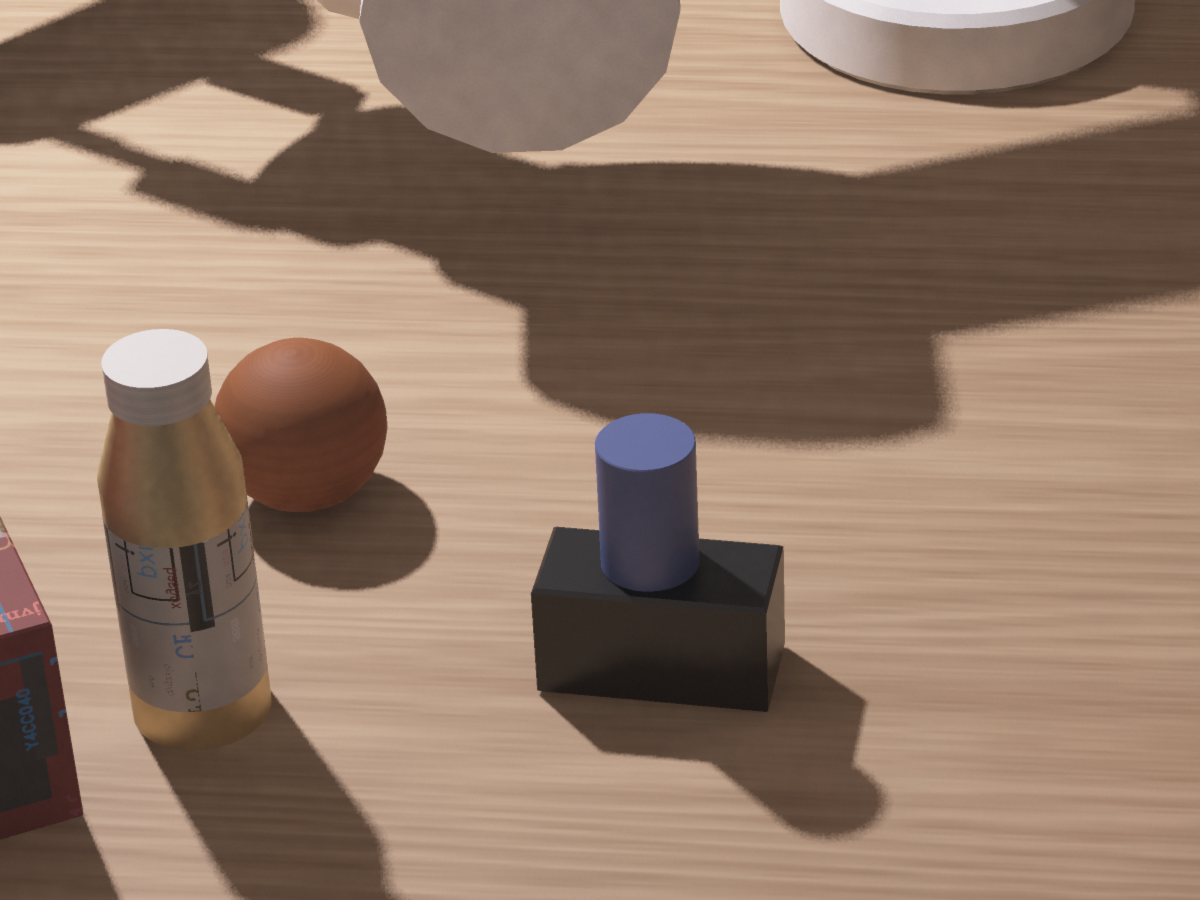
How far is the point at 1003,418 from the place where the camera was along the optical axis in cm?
117.9

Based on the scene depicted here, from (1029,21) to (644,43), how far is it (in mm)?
213

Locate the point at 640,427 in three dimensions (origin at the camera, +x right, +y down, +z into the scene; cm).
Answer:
(1.2, -0.7, 103.6)

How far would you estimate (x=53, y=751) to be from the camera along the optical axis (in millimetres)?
1015

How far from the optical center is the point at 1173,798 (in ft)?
3.342

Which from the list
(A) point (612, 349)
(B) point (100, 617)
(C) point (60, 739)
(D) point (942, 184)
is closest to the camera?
(C) point (60, 739)

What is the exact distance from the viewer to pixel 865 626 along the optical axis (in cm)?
109.0

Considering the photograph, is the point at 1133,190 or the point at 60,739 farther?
the point at 1133,190

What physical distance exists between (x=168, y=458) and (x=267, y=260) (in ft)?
0.953

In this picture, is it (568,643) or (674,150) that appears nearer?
(568,643)

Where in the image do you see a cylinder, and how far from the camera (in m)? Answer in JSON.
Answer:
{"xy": [647, 502], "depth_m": 1.025}

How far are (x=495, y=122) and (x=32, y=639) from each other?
11.74 inches

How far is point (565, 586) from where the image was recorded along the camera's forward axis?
104.8 centimetres

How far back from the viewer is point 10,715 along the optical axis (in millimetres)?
1002

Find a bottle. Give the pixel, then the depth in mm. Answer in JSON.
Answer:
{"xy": [180, 547], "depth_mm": 1011}

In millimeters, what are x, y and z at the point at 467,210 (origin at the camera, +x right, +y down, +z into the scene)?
(-49, -89, 1303)

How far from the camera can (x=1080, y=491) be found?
1143mm

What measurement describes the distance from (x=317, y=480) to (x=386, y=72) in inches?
6.16

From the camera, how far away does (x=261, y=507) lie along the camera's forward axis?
45.47 inches
